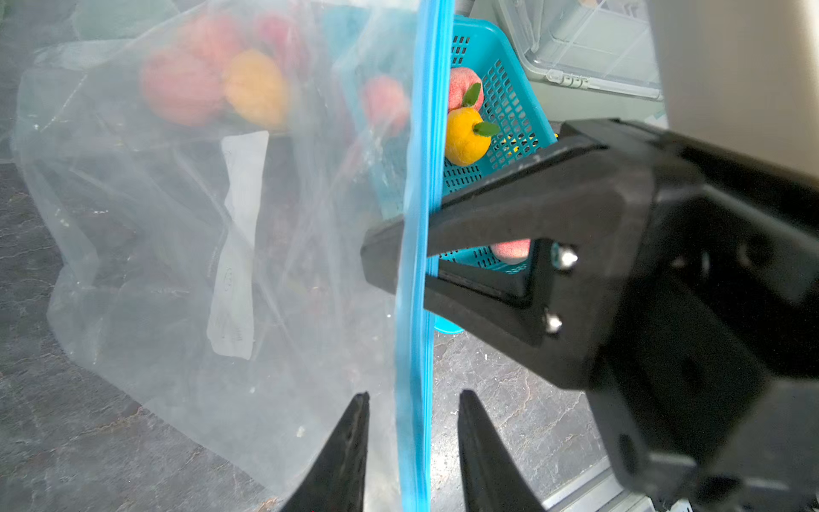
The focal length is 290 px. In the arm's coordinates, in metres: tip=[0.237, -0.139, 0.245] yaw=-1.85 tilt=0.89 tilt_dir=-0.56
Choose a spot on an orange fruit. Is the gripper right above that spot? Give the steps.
Orange fruit: at (465, 138)
Going straight down, the gripper lands at: (409, 408)
Offset right in the image ≈ 0.135 m
Offset up in the image ≈ 0.285 m
Image right, in the arm's axes = (cos(yaw), sin(yaw)) = (cos(-1.85), sin(-1.85)) = (-0.276, -0.961)
Image up, in the arm's axes = (-sin(yaw), cos(yaw)) = (0.961, -0.276)
Move = offset right · image right + offset up · image up = 0.135 · (-0.276, -0.961) + 0.285 · (0.961, -0.276) = (0.237, -0.208) m
Goal = tip + move = (0.237, -0.139) + (0.237, -0.208) = (0.474, -0.347) m
Length of the move = √(0.237² + (-0.208)²) = 0.315 m
Lined up (within 0.02 m)? 0.315 ≥ 0.02, so no
